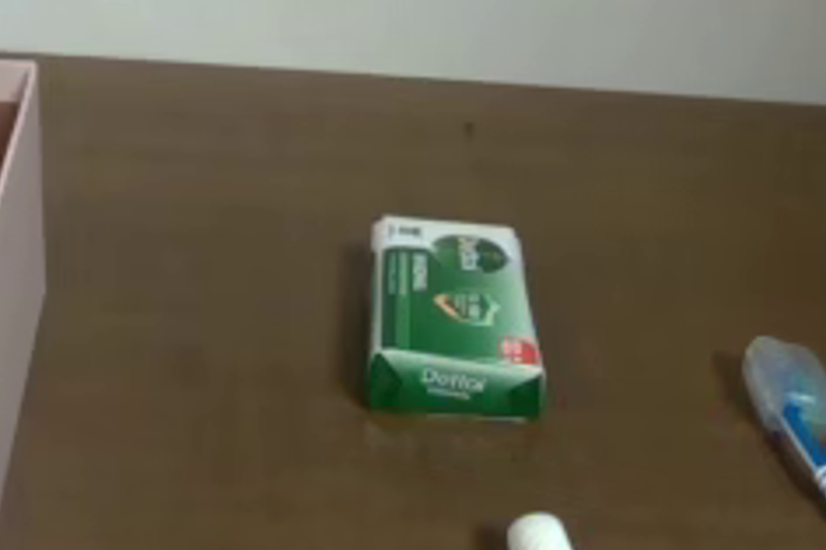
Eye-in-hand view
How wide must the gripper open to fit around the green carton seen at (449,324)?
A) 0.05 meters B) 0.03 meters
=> A
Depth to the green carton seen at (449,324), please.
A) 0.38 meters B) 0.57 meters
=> A
